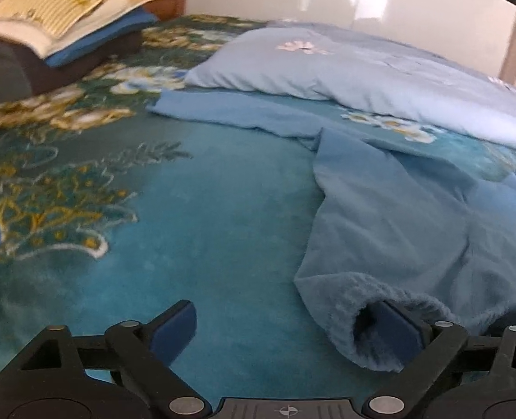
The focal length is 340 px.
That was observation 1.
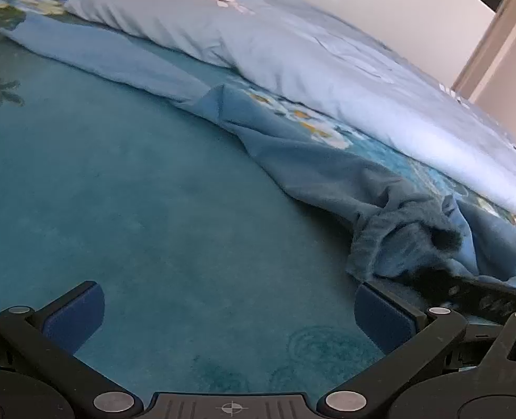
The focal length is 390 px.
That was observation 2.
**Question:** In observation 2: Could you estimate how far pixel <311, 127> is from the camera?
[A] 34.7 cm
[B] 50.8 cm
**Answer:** B

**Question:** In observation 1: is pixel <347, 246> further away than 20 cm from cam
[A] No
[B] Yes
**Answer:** B

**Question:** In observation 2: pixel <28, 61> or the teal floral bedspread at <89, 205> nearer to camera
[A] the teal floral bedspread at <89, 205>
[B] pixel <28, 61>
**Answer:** A

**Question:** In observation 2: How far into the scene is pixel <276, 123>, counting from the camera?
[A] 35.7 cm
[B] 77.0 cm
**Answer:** A

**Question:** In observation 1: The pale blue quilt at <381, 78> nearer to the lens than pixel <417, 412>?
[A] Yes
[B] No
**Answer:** B

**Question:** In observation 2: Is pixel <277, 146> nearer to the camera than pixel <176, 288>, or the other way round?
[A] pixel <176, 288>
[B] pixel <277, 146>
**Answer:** A

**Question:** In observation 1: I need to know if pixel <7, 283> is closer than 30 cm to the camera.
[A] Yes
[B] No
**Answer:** A

